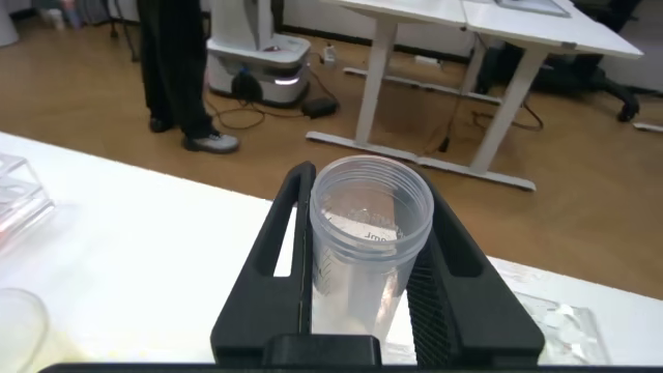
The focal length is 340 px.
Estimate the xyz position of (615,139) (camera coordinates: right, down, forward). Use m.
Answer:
(1.856, -0.327, 2.150)

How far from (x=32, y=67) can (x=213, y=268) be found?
2.617m

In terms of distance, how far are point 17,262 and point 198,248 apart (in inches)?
7.02

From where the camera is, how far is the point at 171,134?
5.647 ft

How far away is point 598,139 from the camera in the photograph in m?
2.127

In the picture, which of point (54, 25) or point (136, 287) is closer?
point (136, 287)

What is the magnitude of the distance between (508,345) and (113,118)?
6.930 feet

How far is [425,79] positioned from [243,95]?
1.410m

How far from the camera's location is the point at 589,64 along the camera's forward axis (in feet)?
8.105

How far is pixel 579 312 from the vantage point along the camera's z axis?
0.277 metres

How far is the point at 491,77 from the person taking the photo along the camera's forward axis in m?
2.433

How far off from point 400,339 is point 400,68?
266.6 centimetres

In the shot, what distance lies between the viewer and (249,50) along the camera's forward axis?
6.247ft

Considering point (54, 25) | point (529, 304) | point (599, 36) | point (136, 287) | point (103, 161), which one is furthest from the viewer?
point (54, 25)

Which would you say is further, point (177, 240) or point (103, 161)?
point (103, 161)

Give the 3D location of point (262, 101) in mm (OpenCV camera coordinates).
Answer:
(-397, -533, 2013)

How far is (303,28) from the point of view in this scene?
3.129 m

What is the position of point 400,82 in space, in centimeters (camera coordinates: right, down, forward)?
(52.8, -79.4, 247.9)

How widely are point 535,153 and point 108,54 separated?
2.879 m

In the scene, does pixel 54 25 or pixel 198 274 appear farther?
pixel 54 25

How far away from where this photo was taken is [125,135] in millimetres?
1678

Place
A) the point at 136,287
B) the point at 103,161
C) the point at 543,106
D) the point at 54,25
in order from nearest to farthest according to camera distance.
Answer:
1. the point at 136,287
2. the point at 103,161
3. the point at 543,106
4. the point at 54,25

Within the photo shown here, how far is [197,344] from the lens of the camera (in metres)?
0.302
